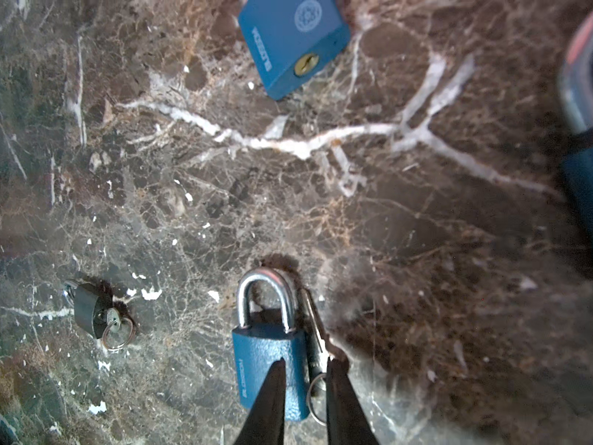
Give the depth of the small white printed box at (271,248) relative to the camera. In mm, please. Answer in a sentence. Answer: I'd need a view that shows the small white printed box, and this one doesn't.
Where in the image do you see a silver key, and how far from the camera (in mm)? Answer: (314,338), 113 mm
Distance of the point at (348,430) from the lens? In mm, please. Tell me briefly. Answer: Estimated at 59 mm.
